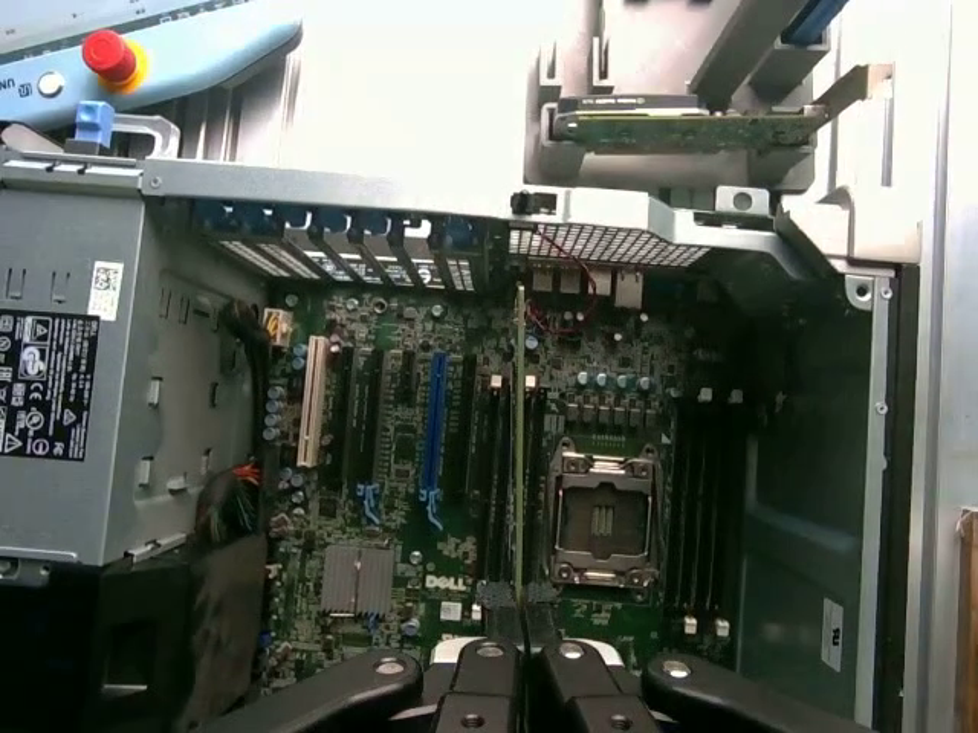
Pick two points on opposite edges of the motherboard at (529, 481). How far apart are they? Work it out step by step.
True span: about 30.2 cm
Edge pixels: (278, 488), (737, 477)
Apparent span = sqrt((737 - 278)^2 + (488 - 477)^2) = 459 px
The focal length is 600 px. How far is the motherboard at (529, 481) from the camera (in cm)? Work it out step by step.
Distance = focal length * true span / apparent span = 600 * 30.2 / 459 = 39.5 cm
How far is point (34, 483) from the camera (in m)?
0.26
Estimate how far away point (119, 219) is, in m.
0.27
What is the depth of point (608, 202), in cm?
25.9
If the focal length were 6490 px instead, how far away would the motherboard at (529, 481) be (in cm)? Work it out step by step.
Distance = focal length * true span / apparent span = 6490 * 30.2 / 459 = 427.0 cm
